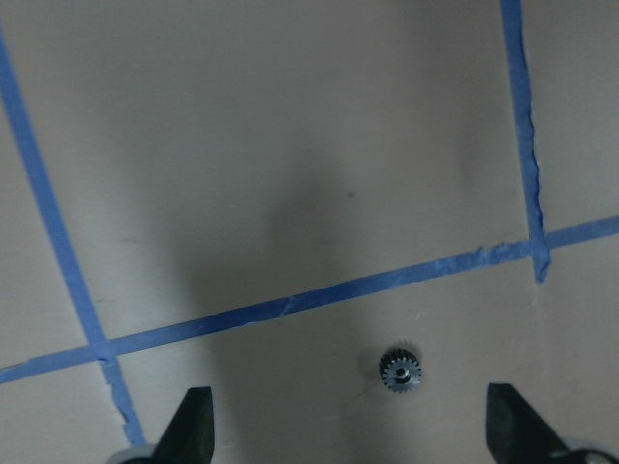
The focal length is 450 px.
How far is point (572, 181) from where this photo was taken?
235 mm

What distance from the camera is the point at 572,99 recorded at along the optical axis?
22.6cm

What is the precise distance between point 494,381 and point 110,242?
0.742 feet

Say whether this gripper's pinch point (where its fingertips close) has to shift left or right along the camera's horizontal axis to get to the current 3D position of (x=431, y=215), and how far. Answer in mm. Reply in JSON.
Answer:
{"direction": "right", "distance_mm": 51}

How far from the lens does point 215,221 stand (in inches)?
9.21

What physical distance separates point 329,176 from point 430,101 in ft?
0.206

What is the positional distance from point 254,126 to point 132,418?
178mm

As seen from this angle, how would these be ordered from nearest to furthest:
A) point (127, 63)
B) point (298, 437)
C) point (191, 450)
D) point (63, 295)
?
point (191, 450), point (127, 63), point (63, 295), point (298, 437)

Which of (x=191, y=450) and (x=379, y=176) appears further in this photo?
(x=379, y=176)

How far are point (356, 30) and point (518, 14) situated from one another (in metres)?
0.079

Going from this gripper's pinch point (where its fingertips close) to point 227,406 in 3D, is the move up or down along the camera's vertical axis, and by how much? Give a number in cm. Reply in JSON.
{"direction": "down", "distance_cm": 4.1}

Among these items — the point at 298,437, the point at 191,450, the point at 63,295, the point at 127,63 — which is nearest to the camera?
the point at 191,450

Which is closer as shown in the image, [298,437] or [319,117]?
[319,117]

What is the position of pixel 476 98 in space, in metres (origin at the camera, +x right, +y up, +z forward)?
(0.082, 0.068, 0.225)

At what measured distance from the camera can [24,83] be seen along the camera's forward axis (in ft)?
0.713

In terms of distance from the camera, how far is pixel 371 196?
0.234 metres

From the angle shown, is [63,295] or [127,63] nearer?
[127,63]

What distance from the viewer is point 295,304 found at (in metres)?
0.244

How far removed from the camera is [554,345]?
10.01 inches

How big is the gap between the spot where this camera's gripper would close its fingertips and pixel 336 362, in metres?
0.093

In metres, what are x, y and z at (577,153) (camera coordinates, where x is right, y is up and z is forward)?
(0.138, 0.042, 0.232)

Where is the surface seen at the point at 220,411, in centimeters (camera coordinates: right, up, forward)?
(-5.3, -10.2, 25.6)

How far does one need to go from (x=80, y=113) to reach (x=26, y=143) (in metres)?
0.032

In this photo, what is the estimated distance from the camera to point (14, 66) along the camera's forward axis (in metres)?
0.216

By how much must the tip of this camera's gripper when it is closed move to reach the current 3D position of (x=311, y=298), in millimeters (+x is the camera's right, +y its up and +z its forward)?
(-13, 22, 84)

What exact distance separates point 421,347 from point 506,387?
11.5 cm

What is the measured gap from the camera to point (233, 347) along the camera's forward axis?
0.248m
